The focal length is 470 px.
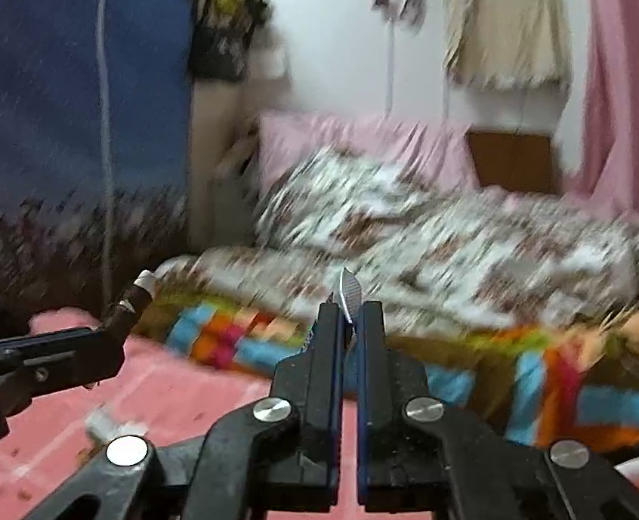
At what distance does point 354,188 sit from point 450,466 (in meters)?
1.374

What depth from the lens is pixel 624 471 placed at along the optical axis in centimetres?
29.4

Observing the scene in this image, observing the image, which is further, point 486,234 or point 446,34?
point 446,34

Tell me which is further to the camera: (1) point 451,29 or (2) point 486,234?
(1) point 451,29

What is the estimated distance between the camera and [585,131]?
1710 millimetres

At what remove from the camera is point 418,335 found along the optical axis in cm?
73.5

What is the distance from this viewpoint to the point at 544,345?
26.63 inches

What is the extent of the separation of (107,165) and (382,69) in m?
1.822

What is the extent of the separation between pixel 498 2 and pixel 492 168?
1010 millimetres

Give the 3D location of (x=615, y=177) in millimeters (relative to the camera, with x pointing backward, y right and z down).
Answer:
(-1477, 1115, -284)

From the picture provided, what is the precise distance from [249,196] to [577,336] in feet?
6.237

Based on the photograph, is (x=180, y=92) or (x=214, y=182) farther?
(x=214, y=182)

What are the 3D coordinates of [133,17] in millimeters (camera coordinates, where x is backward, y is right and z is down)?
(-1429, -699, -860)

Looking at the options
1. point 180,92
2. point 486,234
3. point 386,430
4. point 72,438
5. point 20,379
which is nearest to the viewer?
point 386,430

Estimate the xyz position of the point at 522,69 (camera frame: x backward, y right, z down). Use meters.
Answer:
(-2.317, 1.164, -1.073)

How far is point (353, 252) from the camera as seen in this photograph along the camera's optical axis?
4.263 feet

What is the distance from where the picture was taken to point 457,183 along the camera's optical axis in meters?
2.425

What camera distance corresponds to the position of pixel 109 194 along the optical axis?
1.392 metres

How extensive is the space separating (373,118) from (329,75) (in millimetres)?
383

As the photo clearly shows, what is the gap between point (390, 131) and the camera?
2.558m

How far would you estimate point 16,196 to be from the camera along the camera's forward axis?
3.259ft

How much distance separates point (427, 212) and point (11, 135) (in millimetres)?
1196

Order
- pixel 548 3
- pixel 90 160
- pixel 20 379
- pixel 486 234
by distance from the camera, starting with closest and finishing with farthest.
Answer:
1. pixel 20 379
2. pixel 486 234
3. pixel 90 160
4. pixel 548 3
